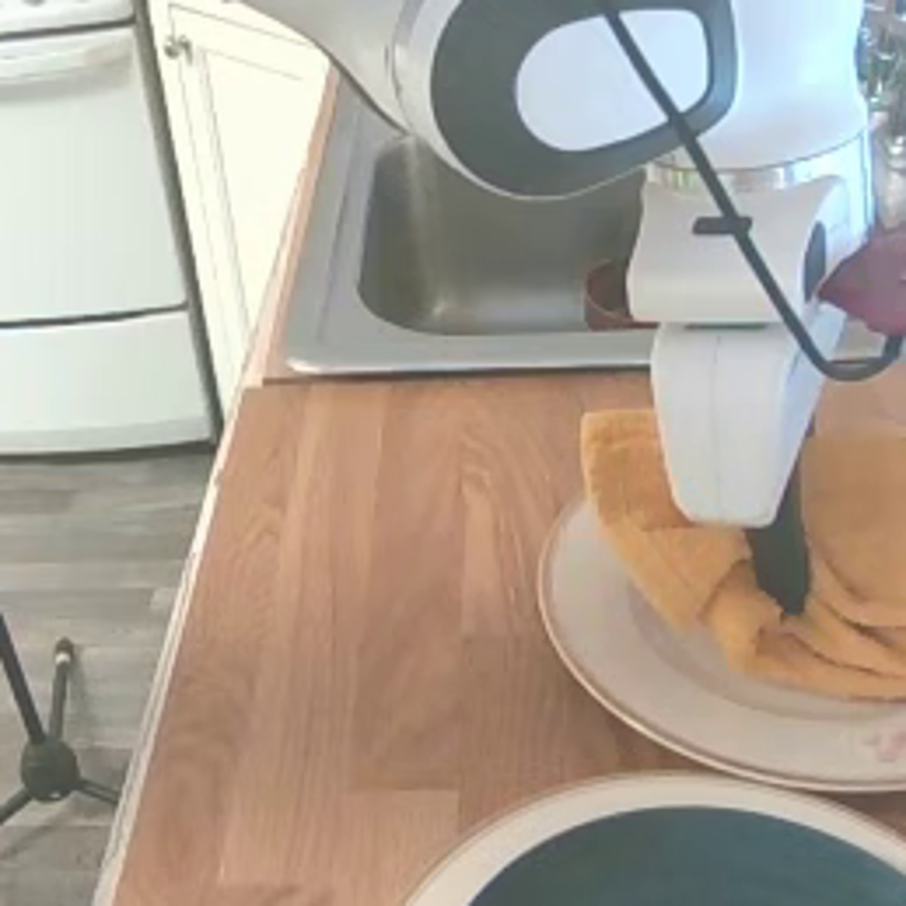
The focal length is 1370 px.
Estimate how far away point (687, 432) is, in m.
0.507
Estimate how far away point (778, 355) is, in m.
0.491
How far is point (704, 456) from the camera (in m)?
0.507
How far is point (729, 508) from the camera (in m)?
0.511
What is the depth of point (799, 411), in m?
0.554
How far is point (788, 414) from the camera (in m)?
0.539
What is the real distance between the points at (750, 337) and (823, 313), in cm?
11.4
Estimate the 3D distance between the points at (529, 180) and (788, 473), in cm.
19.4
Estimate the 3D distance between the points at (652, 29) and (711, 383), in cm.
12.9
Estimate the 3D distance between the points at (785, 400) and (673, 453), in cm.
5.6
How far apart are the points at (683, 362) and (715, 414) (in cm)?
2.2
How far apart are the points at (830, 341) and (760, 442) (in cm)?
13.4
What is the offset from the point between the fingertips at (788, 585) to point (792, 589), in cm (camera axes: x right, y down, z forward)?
-0.3, -0.1, -1.4
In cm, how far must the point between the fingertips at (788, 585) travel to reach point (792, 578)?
1.9
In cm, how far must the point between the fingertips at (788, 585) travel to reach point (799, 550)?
3.7
